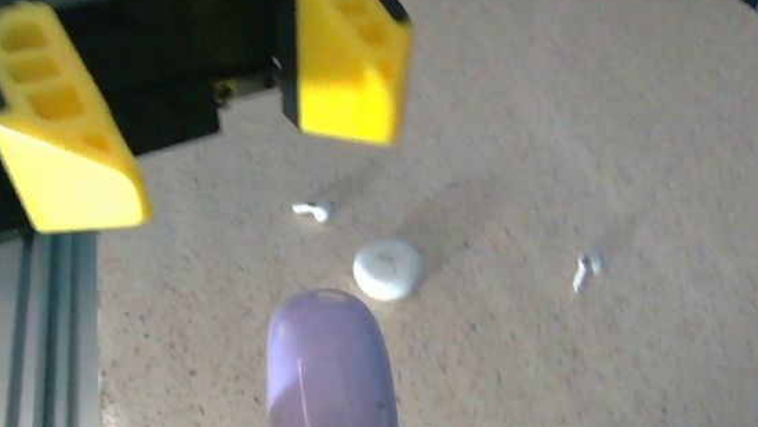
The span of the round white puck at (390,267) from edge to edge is 4.9 centimetres.
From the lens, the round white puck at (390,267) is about 37.9 centimetres away.
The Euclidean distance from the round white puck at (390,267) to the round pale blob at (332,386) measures 30.3 centimetres.
